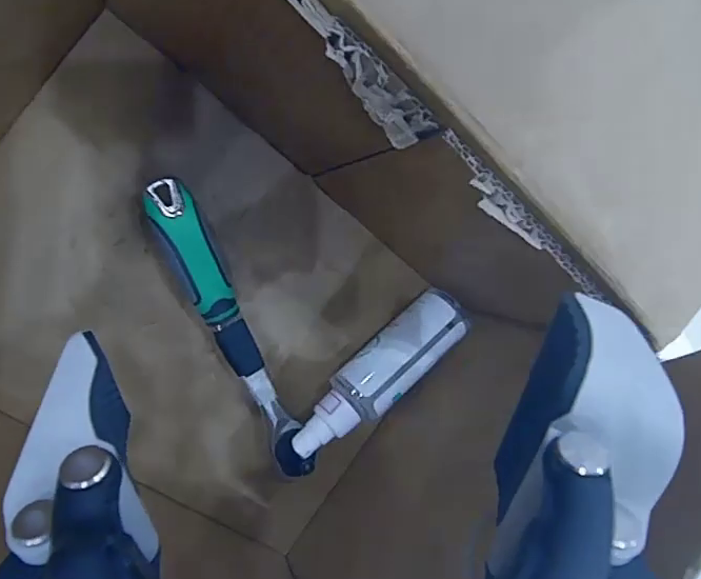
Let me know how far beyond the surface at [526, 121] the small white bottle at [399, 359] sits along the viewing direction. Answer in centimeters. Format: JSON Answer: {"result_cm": 13.5}
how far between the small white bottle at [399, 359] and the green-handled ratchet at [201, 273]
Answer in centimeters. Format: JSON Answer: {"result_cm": 13.3}
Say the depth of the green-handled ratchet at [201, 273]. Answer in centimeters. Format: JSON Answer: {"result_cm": 29.1}
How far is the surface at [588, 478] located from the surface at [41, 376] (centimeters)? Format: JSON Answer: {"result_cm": 30.3}
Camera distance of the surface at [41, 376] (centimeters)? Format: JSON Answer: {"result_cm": 28.8}
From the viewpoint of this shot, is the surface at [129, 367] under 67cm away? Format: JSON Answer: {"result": true}
